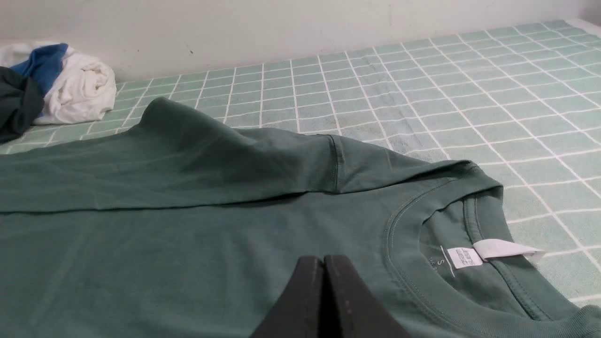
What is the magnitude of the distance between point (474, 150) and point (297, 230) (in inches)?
8.22

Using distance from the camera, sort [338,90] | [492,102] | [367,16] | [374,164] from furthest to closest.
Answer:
[367,16]
[338,90]
[492,102]
[374,164]

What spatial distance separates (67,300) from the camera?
1.089ft

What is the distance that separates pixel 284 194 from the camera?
411 mm

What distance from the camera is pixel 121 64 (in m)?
0.76

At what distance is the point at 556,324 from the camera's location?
0.837 ft

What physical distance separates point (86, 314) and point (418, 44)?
0.63 m

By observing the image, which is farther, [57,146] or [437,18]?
[437,18]

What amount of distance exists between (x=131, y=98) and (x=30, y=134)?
15.3cm

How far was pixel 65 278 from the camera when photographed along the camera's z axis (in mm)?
352

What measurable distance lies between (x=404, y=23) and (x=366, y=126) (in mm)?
313

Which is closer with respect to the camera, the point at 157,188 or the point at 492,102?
the point at 157,188

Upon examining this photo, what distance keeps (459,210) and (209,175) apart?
249mm

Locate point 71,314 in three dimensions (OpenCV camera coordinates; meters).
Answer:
(-0.177, 0.103, 0.319)

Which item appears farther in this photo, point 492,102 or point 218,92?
point 218,92

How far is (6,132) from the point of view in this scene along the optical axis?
24.05 inches

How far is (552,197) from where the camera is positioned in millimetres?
368

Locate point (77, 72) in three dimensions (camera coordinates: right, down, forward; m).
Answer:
(-0.371, -0.168, 0.685)

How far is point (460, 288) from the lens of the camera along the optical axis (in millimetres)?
295

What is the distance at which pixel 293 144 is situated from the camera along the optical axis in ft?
1.39

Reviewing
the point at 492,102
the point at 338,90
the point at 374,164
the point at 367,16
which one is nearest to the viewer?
the point at 374,164

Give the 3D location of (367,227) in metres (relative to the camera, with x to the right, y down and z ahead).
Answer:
(0.050, 0.043, 0.361)

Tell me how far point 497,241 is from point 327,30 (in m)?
0.53
